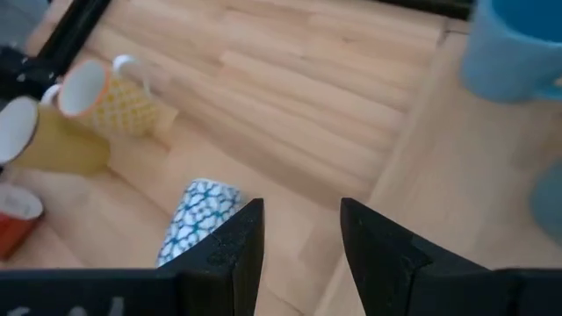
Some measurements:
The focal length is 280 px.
(1) If air were blown at the cream mug near [102, 100] from the photo's middle outward, which way would the cream mug near [102, 100] be pushed, right or left?
A: right
B: left
Solution: B: left
(2) After rotating the image 180 degrees, does the blue-and-white patterned mug near [212, 198] appear to the left of the cream mug near [102, 100]?
A: no
B: yes
Solution: B: yes
(3) If the light blue mug near [512, 61] and the cream mug near [102, 100] were lined up directly in front of the lens without changing how far each is from it, which would be at least partly hidden, the light blue mug near [512, 61] or the cream mug near [102, 100]?
A: the light blue mug
B: the cream mug
Solution: B: the cream mug
(4) After rotating the frame by 180°, which direction from the blue-and-white patterned mug near [212, 198], right or left, would you look to find the light blue mug near [512, 61]?
A: left
B: right
Solution: A: left
(5) If the robot kept only the right half of the image, would the light blue mug near [512, 61] still be visible?
A: yes
B: no
Solution: A: yes
(6) Which side of the photo, bottom or top, should a crop start from so that the light blue mug near [512, 61] disappears before the blue-and-white patterned mug near [212, 198]?
A: bottom
B: top
Solution: B: top
